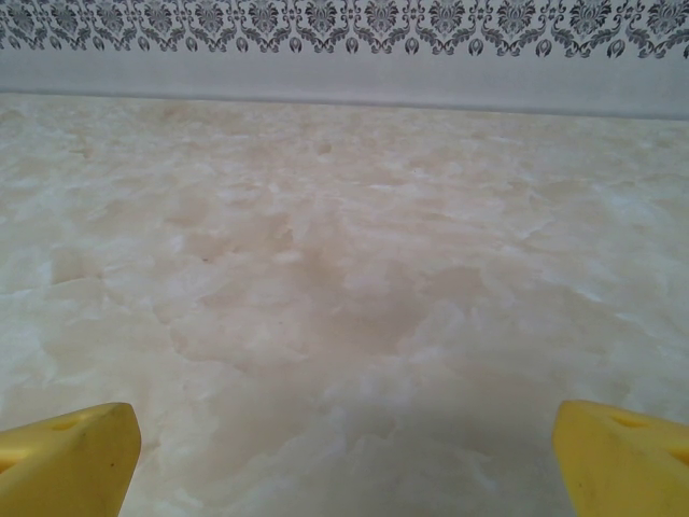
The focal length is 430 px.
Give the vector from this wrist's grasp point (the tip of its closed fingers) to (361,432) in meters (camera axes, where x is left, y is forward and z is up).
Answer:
(-0.007, 0.097, -0.041)

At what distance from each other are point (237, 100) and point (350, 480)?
416mm

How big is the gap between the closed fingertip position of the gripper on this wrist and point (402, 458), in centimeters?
10.4

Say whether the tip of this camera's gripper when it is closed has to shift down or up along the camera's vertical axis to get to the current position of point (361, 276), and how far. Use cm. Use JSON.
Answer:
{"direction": "up", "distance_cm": 2.7}

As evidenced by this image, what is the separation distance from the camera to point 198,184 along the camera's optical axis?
0.340 metres

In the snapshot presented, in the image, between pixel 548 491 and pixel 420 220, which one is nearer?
pixel 548 491

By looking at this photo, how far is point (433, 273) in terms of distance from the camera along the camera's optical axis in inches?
10.15

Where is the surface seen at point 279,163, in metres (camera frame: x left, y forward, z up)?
(0.055, 0.356, 0.084)

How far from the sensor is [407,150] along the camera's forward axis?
1.176 ft

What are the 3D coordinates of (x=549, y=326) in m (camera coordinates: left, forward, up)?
(-0.110, 0.225, -0.034)

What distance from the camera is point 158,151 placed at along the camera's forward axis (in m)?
0.383

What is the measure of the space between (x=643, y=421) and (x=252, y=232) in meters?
0.252

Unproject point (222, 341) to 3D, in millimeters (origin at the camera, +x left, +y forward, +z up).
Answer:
(67, 230, -43)

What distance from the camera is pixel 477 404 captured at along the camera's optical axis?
19.7 cm

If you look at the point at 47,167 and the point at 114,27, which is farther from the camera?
the point at 114,27

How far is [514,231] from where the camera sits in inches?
10.94

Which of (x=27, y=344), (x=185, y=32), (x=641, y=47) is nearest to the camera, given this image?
(x=27, y=344)

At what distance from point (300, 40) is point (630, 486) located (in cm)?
44.2

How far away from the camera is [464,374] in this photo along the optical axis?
209mm

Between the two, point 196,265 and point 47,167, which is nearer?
point 196,265

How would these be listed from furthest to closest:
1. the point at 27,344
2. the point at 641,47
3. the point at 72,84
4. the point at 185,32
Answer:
1. the point at 72,84
2. the point at 185,32
3. the point at 641,47
4. the point at 27,344

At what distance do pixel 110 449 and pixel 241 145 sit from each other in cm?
33.3

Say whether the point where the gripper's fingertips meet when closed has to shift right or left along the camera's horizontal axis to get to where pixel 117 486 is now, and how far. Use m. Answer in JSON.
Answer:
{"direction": "left", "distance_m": 0.047}

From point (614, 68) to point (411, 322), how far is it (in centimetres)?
31.7

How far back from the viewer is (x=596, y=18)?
1.142 ft

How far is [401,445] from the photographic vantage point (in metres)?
0.186

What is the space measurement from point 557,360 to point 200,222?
0.243 meters
